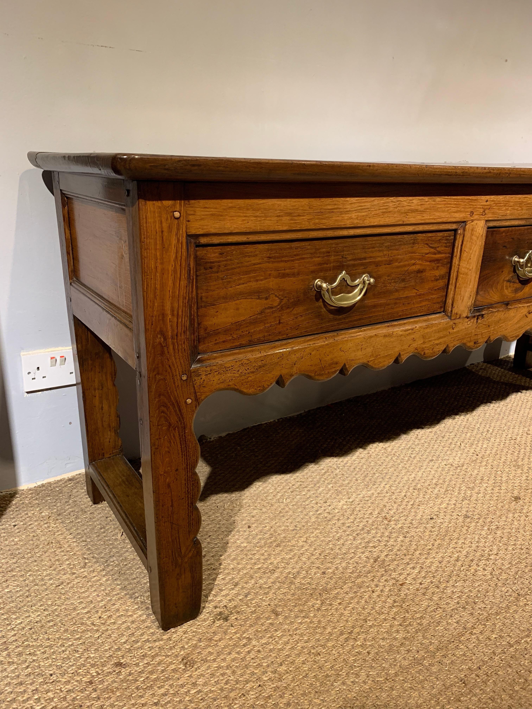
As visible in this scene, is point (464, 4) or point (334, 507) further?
point (464, 4)

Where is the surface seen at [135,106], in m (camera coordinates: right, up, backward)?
(-0.26, 0.49, -1.03)

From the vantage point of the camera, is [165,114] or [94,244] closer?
[94,244]

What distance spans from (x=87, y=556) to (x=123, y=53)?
0.94m

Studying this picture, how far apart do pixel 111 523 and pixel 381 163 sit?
0.81m

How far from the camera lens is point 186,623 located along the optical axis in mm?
789

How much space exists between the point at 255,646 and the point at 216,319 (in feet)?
1.56

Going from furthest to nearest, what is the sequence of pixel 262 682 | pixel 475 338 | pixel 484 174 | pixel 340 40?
pixel 340 40 > pixel 475 338 > pixel 484 174 > pixel 262 682

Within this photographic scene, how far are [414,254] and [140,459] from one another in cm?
71

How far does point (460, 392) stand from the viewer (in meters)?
1.63

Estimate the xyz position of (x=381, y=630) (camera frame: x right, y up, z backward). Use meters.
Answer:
(0.17, -0.42, -0.78)

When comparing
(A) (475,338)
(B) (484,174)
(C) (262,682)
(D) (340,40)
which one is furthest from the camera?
(D) (340,40)

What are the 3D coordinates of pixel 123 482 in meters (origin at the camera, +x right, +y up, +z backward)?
(-0.27, -0.24, -0.99)

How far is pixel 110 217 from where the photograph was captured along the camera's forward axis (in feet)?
2.32

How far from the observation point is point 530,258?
40.8 inches

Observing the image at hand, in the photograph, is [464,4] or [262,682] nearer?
[262,682]

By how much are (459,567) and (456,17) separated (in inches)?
55.3

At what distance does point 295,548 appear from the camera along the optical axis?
95cm

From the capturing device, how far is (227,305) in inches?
27.1

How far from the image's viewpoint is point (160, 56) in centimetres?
103

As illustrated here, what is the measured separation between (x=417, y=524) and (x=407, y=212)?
23.7 inches

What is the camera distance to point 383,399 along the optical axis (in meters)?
1.57

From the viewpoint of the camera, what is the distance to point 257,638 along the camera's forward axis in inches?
30.1
